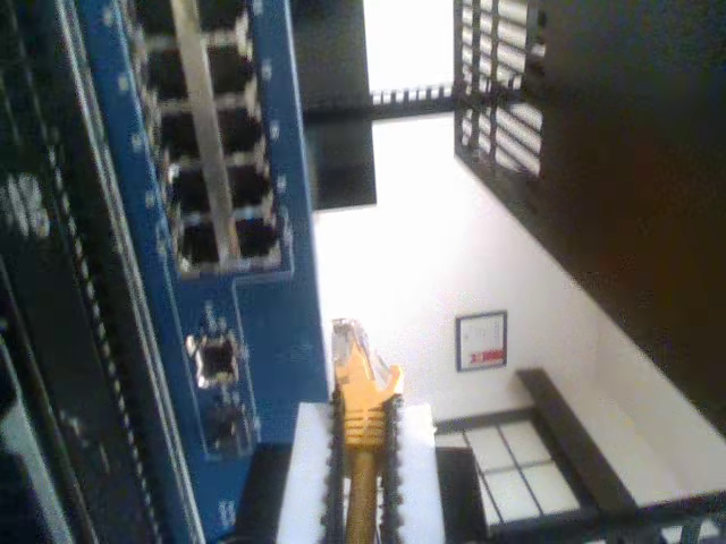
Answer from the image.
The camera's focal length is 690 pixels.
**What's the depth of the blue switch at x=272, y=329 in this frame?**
In this image, the depth of the blue switch at x=272, y=329 is roughly 7.8 in.

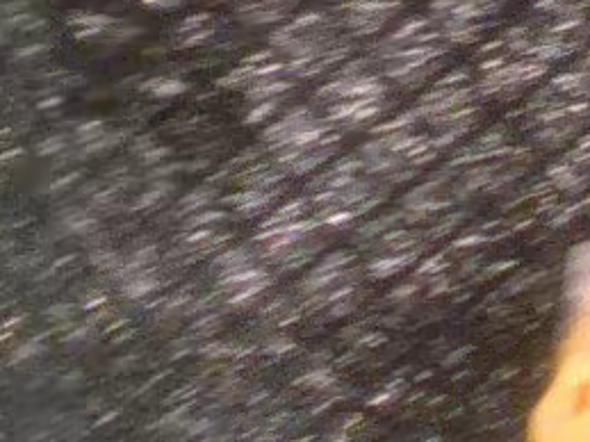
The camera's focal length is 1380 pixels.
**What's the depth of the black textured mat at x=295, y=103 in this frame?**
In this image, the depth of the black textured mat at x=295, y=103 is roughly 7.0 in.

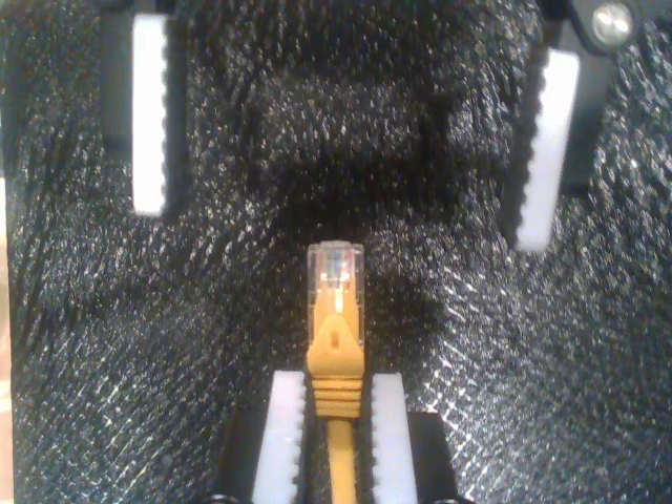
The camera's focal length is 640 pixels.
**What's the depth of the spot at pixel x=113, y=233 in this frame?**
In this image, the depth of the spot at pixel x=113, y=233 is roughly 16.0 in.

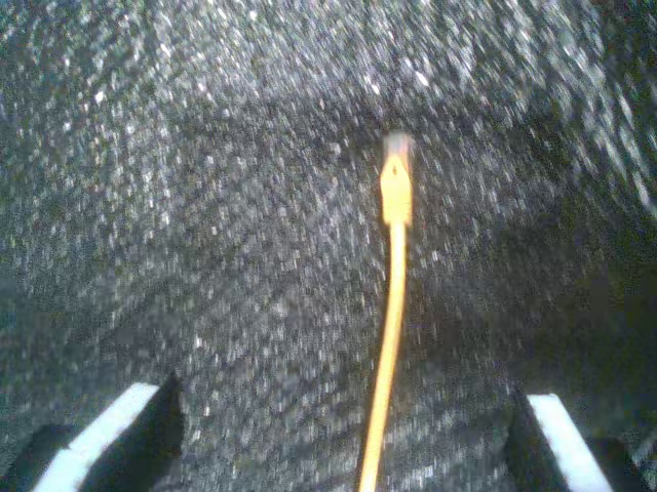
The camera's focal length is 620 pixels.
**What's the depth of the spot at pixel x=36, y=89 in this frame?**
In this image, the depth of the spot at pixel x=36, y=89 is roughly 10.0 in.

